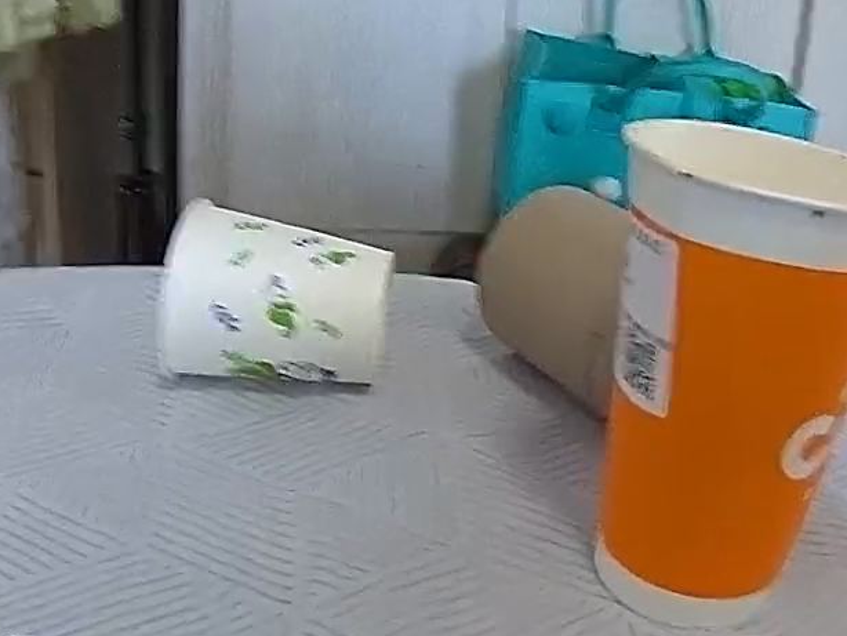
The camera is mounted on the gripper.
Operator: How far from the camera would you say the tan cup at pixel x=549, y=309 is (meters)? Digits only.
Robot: 0.395
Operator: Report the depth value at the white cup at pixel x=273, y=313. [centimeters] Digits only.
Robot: 37.8
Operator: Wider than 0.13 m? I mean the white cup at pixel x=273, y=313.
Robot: no
